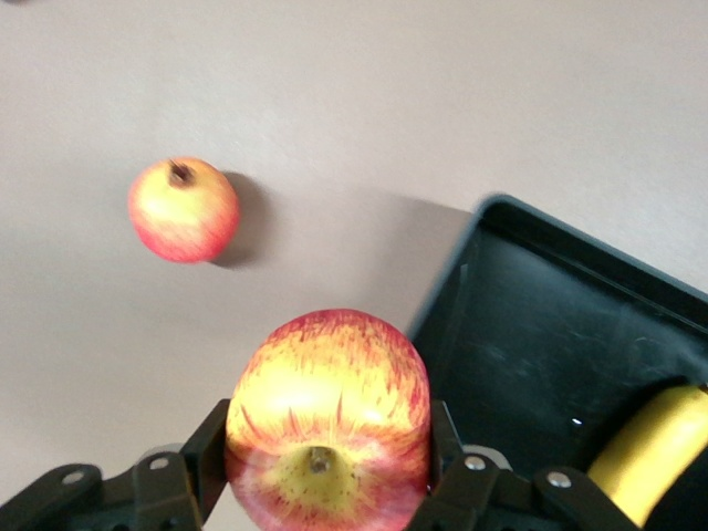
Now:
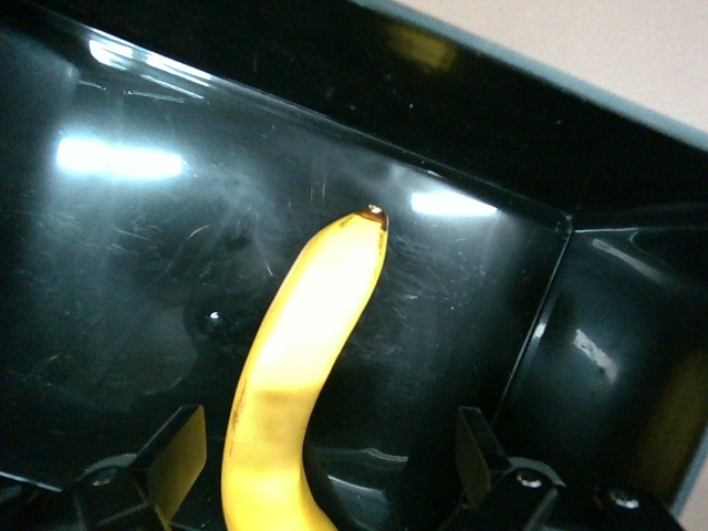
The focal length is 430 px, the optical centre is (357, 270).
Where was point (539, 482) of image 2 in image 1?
on the gripper
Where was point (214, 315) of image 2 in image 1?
[577, 422]
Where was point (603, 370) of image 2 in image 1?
out of view
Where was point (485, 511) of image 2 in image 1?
on the gripper
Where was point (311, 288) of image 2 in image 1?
[673, 434]
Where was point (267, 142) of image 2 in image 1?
[633, 326]
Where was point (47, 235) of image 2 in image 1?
[484, 359]
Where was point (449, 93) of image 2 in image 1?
out of view
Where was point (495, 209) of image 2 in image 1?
out of view
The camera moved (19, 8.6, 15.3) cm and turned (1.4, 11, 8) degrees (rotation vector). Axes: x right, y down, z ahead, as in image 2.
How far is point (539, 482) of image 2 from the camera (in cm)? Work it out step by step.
In image 1: it moves with the camera, so can't triangulate
Depth: about 10.3 cm
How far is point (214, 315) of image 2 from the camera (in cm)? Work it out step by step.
In image 1: (577, 422)
Lens distortion: small
Without the rotation = (577, 422) rotated by (-1.4, -11, -8) degrees = (500, 397)
Parallax in x = 500 - 214 = 286 px
Pixels from centre = 500 - 357 = 143 px
Depth = (focal length * move right - pixels from centre * move ahead) / parallax = (430 * 19 - 143 * 15.3) / 286 = (8170 - 2187.9) / 286 = 5982.1 / 286 = 20.9 cm
